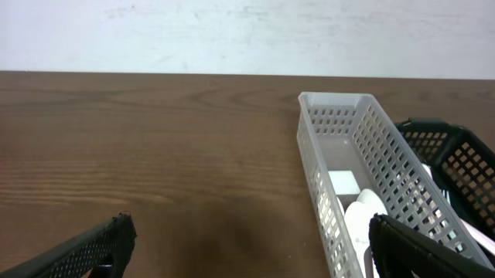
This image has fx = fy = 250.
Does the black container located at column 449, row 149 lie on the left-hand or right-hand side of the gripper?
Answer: right
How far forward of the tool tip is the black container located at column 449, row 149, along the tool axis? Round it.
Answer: 11 in
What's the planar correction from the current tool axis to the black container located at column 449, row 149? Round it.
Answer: 12 in right, 4 in down
